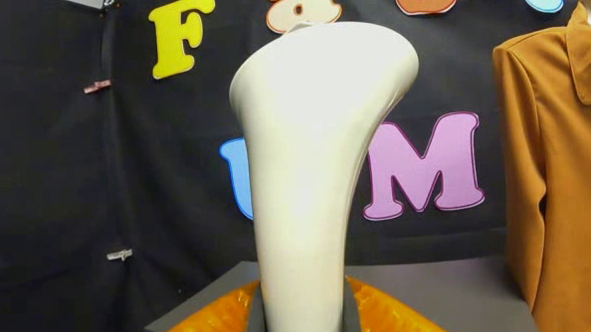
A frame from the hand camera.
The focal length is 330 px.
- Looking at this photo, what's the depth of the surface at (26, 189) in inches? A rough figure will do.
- 30 in from the camera.
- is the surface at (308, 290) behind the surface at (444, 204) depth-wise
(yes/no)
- No.
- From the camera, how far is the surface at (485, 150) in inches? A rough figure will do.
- Around 32 in.
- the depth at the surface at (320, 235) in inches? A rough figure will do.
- That's 5 in.
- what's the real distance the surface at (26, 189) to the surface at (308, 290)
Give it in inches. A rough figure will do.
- It's about 42 in.
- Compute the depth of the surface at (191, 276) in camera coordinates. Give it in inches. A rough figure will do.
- Its depth is about 44 in.
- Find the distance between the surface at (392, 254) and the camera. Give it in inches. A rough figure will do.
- The depth is 36 in.
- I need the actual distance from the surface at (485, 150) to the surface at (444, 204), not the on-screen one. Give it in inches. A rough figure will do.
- Somewhere around 8 in.
